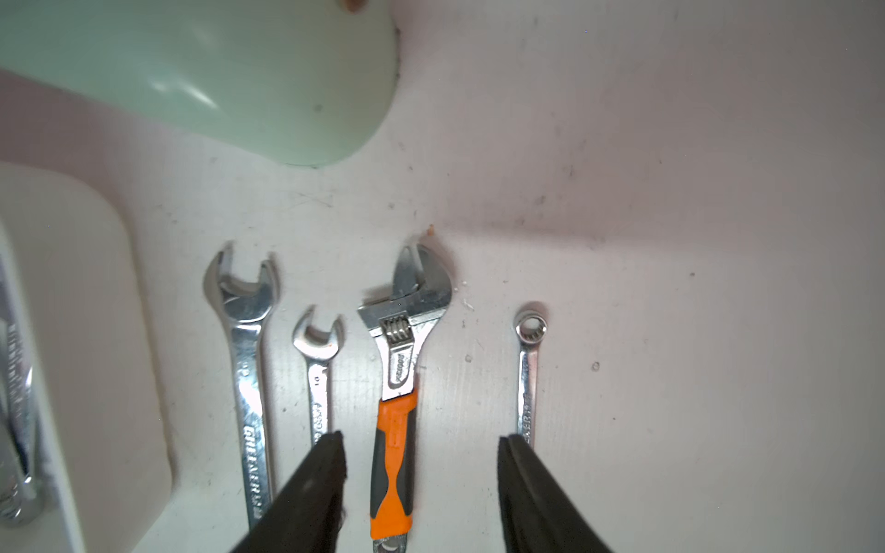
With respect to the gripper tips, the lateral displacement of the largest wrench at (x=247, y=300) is 11.2 centimetres to the left.
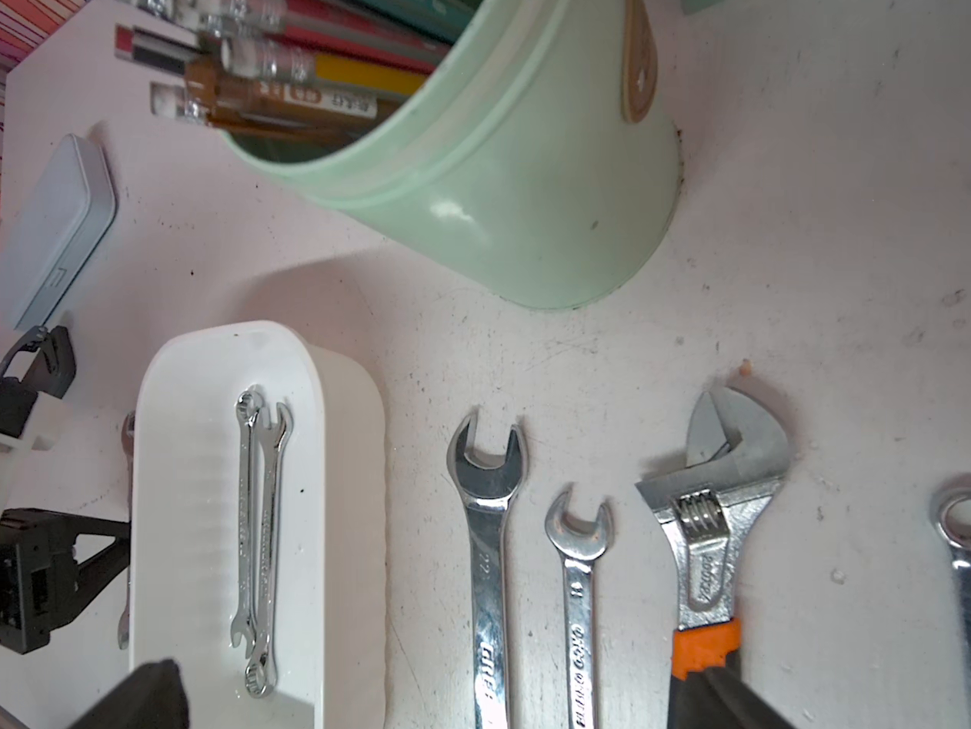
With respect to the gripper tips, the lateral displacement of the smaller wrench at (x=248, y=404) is 14.1 centimetres to the left.
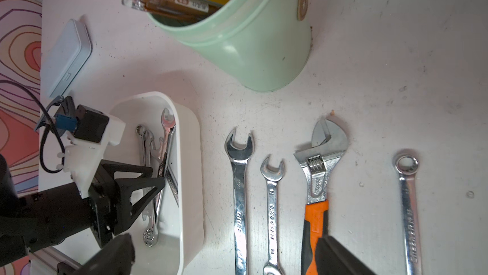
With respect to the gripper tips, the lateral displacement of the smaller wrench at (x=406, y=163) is 17.4 centimetres to the right.
